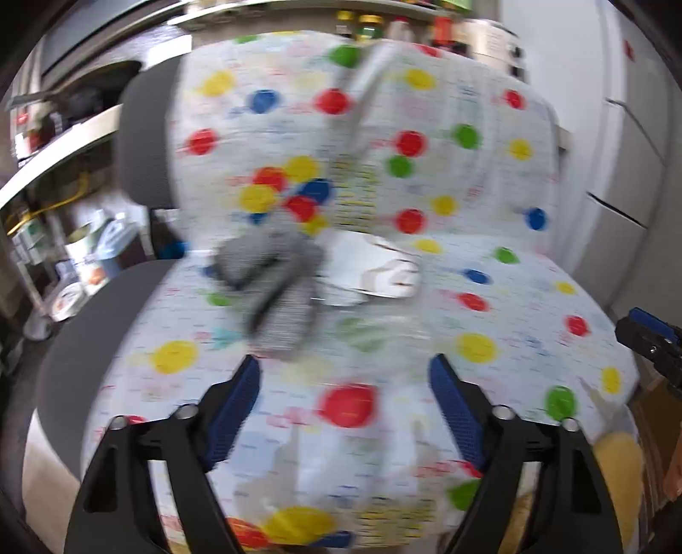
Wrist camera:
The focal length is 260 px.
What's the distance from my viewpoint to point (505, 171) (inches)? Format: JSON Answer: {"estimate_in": 14.1}
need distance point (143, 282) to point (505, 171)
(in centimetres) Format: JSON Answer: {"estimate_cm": 61.2}
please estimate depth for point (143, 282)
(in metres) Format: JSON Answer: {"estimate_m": 0.305}
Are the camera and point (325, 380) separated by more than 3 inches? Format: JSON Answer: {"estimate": true}
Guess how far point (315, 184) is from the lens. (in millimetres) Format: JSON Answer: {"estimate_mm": 339}
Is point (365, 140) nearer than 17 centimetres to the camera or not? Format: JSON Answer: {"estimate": false}
